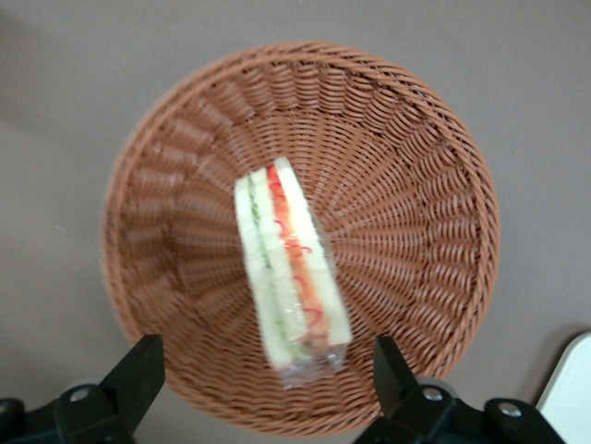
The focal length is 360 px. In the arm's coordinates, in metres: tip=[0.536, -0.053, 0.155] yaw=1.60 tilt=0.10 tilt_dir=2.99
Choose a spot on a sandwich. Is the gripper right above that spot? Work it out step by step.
Sandwich: pixel (287, 268)
Spot straight below the gripper: (274, 314)
Gap right in the picture ≈ 0.007 m
Gap up in the picture ≈ 0.024 m
Picture right, in the arm's axes = (cos(yaw), sin(yaw)) = (cos(1.60), sin(1.60)) = (-0.029, 1.000)
Picture up, in the arm's axes = (-sin(yaw), cos(yaw)) = (-1.000, -0.029)
Move = gap right · picture right + gap up · picture up = 0.007 · (-0.029, 1.000) + 0.024 · (-1.000, -0.029) = (-0.024, 0.006) m
Target = tip + move = (0.536, -0.053) + (-0.024, 0.006) = (0.512, -0.047) m
Distance to move = √((-0.024)² + 0.006²) = 0.025 m
Lined up (within 0.02 m)? 0.025 ≥ 0.02, so no
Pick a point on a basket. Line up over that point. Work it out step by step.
Basket: pixel (416, 185)
Spot straight below the gripper: (274, 314)
Gap right in the picture ≈ 0.115 m
Gap up in the picture ≈ 0.077 m
Picture right, in the arm's axes = (cos(yaw), sin(yaw)) = (cos(1.60), sin(1.60)) = (-0.029, 1.000)
Picture up, in the arm's axes = (-sin(yaw), cos(yaw)) = (-1.000, -0.029)
Move = gap right · picture right + gap up · picture up = 0.115 · (-0.029, 1.000) + 0.077 · (-1.000, -0.029) = (-0.080, 0.113) m
Target = tip + move = (0.536, -0.053) + (-0.080, 0.113) = (0.456, 0.060) m
Distance to move = √((-0.080)² + 0.113²) = 0.138 m
Lined up before moving (within 0.02 m)? 0.138 ≥ 0.02, so no
